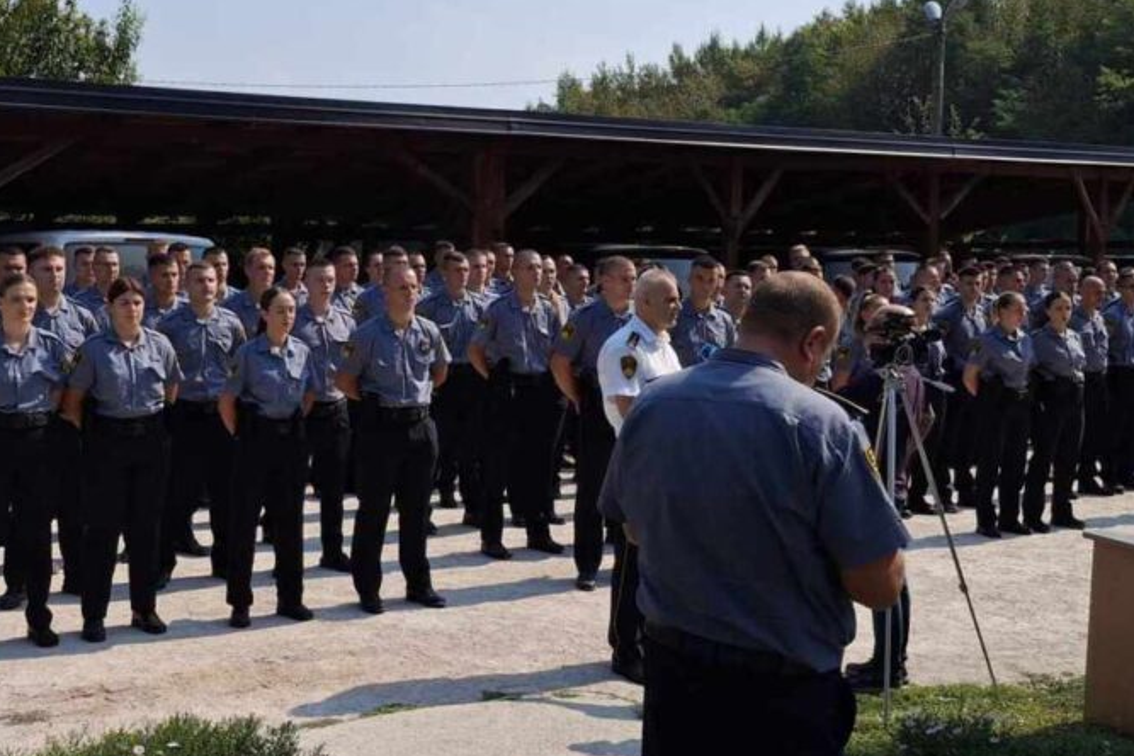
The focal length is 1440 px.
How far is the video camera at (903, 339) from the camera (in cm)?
628.1
